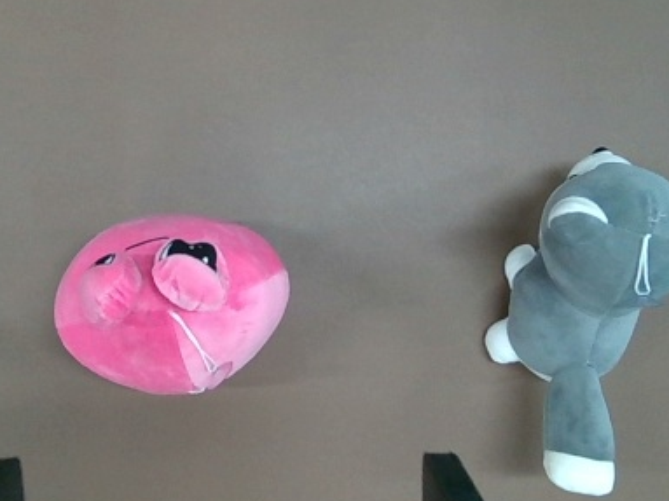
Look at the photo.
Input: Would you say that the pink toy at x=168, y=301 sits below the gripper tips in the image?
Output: no
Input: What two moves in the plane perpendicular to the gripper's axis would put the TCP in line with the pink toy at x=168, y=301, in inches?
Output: left: 2.2 / down: 1.3
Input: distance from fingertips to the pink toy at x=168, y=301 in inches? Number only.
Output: 12.5
